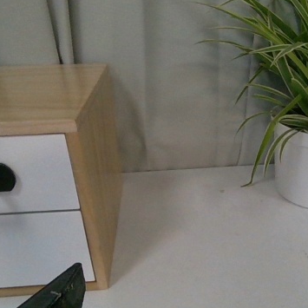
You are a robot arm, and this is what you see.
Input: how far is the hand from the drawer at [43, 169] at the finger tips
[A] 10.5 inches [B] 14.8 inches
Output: A
